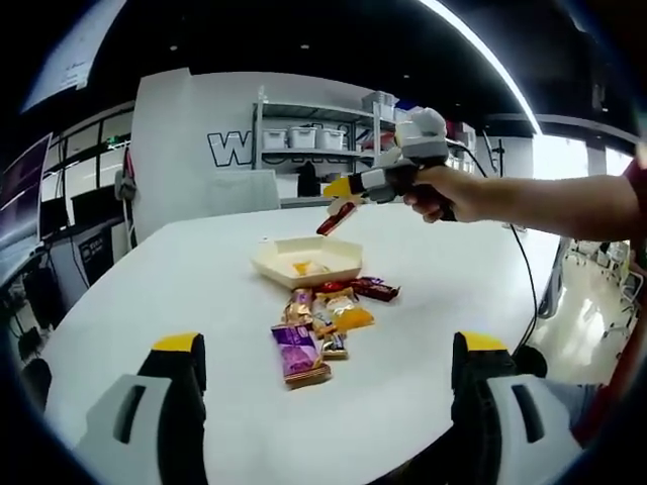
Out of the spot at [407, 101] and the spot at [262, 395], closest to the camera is the spot at [262, 395].
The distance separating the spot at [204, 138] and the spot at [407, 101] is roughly 349 centimetres.
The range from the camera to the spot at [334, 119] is 272 centimetres.
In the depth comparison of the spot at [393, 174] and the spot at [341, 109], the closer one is the spot at [393, 174].
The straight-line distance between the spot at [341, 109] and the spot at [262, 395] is 282 centimetres.
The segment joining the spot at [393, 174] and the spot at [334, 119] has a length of 299 centimetres.
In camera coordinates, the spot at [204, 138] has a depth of 211 centimetres.
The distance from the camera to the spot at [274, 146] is 210 centimetres.
